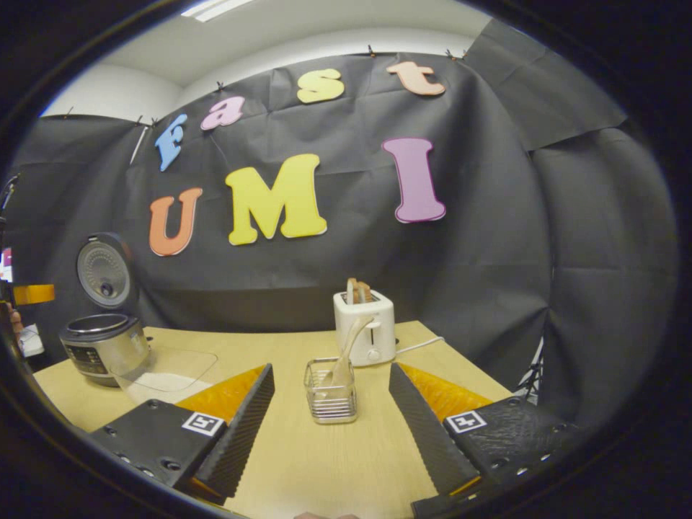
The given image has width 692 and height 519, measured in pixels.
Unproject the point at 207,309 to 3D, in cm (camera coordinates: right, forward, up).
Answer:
(-54.0, 79.5, -21.2)

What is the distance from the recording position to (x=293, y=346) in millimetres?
641

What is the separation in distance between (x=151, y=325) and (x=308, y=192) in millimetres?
1044

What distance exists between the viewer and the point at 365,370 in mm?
471

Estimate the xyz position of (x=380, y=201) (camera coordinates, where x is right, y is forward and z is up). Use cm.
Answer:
(10.5, 69.4, 20.0)

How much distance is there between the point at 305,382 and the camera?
28.3 centimetres

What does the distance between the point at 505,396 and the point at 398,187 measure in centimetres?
66.6

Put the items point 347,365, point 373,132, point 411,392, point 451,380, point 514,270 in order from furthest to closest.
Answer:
point 373,132, point 514,270, point 451,380, point 347,365, point 411,392

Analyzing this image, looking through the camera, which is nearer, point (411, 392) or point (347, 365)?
point (411, 392)

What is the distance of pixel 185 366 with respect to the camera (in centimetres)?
46.6

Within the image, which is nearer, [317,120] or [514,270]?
[514,270]

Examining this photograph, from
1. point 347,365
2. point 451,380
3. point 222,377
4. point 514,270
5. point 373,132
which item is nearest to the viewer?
point 347,365

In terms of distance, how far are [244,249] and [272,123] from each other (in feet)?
1.948

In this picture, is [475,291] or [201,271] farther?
[201,271]

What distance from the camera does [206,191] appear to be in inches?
31.92

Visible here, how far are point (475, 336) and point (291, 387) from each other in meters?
0.613

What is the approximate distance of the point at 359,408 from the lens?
32.2 centimetres

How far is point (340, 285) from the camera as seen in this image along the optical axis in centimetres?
73.7

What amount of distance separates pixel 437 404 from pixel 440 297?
2.284 ft

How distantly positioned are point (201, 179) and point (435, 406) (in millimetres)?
1086

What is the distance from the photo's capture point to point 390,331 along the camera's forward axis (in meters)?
0.492

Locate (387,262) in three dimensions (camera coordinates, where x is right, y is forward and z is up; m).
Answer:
(0.127, 0.718, -0.006)

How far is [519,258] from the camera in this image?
63.2 cm
